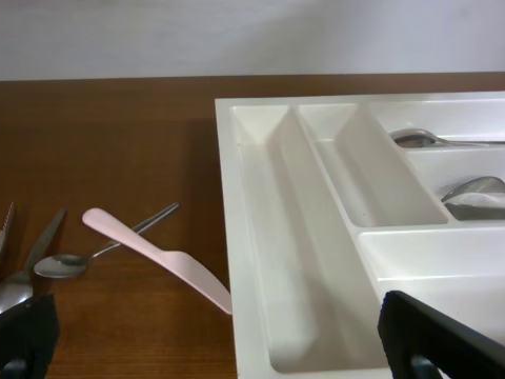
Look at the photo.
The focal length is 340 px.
1. The tray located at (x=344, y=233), relative to the gripper: left side or right side?
right
2. how far is the hand from the metal spoon located at (x=487, y=184) at the finger tips
(Unit: m) Leave out the unit.
0.380
